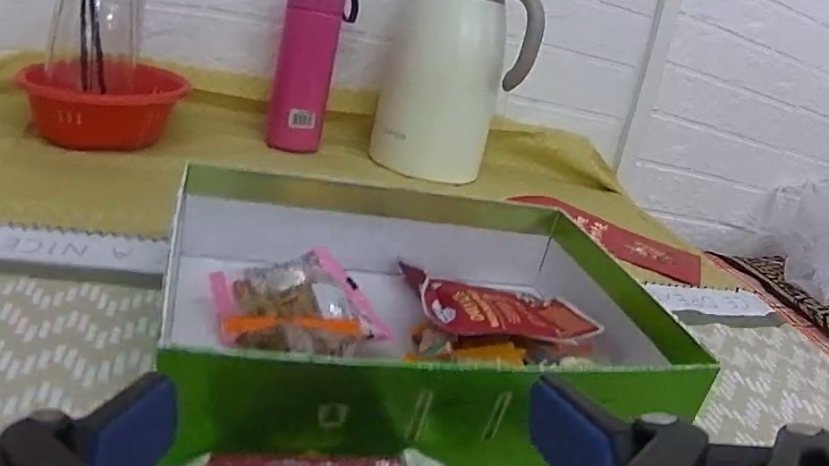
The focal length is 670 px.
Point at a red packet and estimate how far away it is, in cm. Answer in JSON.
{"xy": [469, 311], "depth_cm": 40.0}
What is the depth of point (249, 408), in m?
0.26
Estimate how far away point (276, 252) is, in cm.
46.5
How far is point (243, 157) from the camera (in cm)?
68.8
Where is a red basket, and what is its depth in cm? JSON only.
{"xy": [82, 121], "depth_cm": 58.6}
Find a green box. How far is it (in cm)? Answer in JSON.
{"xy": [241, 400], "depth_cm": 25.9}
